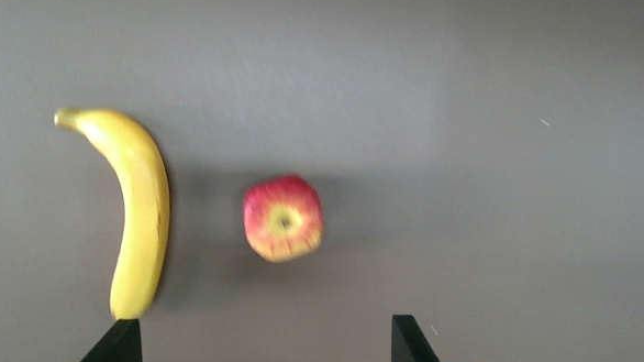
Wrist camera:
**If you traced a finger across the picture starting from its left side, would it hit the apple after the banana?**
yes

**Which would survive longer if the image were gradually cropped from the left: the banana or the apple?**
the apple

